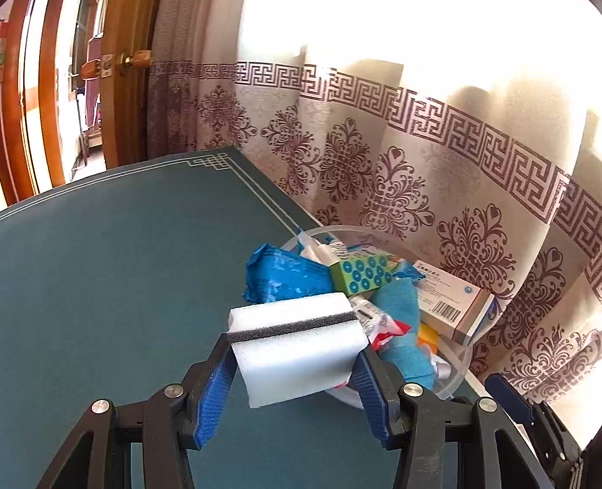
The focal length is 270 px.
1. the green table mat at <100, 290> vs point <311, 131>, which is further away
point <311, 131>
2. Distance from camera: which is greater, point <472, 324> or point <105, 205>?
point <105, 205>
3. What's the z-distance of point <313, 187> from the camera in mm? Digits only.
392
